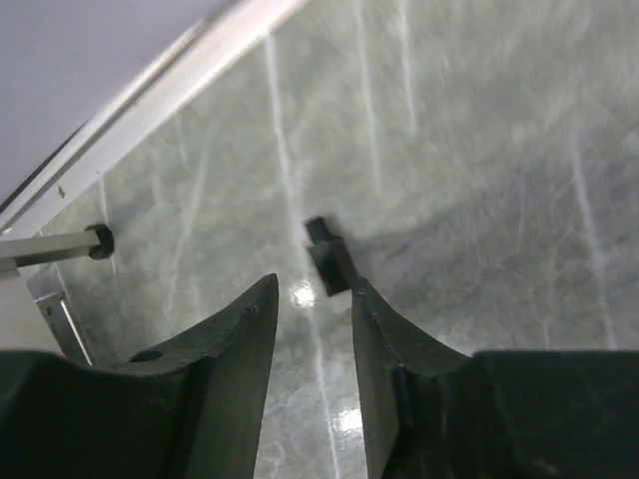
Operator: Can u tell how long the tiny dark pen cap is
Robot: 3.4 centimeters
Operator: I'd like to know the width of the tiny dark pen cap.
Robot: 1.5 centimeters
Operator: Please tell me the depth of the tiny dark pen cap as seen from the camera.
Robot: 16.6 centimeters
